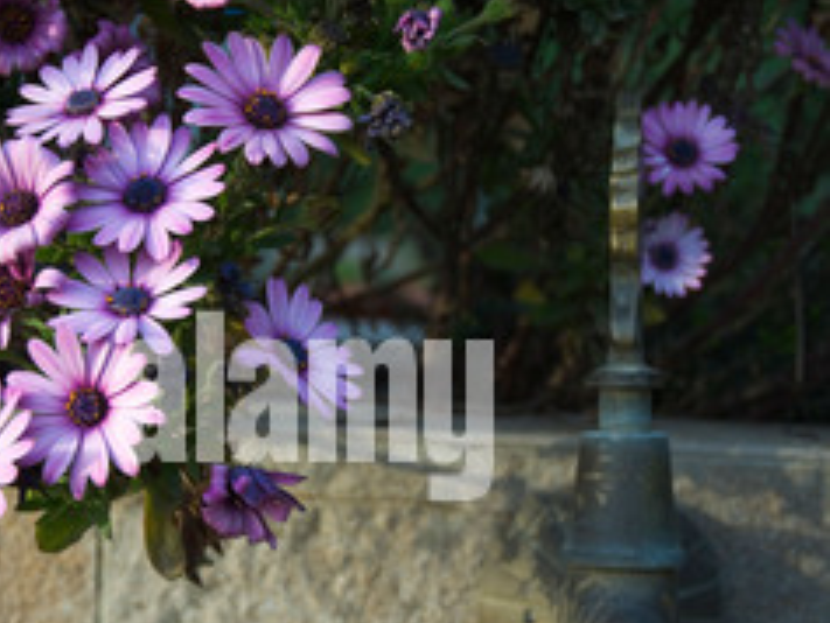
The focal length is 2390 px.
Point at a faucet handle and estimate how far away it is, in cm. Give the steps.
Position in the image: (625, 232)
Edge pixels: (625, 358), (628, 96)
Span in the image = √((628 - 625)² + (358 - 96)²) = 262 px
Actual span ≈ 8.3 cm
Distance = focal length × actual span / span in the image = 2390 × 8.3 / 262 = 75.7 cm
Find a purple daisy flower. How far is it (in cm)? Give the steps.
Position in the image: (85, 407)
Edge pixels: (71, 330), (96, 484)
Span in the image = √((96 - 71)² + (484 - 330)²) = 156 px
Actual span ≈ 4.4 cm
Distance = focal length × actual span / span in the image = 2390 × 4.4 / 156 = 67.4 cm
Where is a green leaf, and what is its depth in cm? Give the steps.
Position in the image: (162, 526)
Edge pixels: (162, 474), (166, 579)
Span in the image = √((166 - 162)² + (579 - 474)²) = 105 px
Actual span ≈ 3.2 cm
Distance = focal length × actual span / span in the image = 2390 × 3.2 / 105 = 72.8 cm
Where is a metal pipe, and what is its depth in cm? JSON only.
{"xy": [625, 589], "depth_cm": 75.4}
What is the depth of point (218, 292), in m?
0.709
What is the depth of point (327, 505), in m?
0.850
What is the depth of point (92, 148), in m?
0.707
